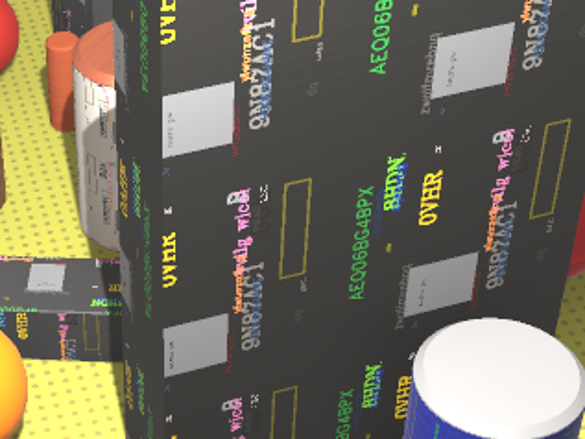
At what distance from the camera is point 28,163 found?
3.242 feet

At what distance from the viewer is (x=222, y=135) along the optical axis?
637mm

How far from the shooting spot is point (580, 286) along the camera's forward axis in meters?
0.92

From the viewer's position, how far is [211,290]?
686 millimetres

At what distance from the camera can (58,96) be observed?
1.00 meters

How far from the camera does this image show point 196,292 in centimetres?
68.3

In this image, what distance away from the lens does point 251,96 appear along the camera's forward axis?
631 millimetres
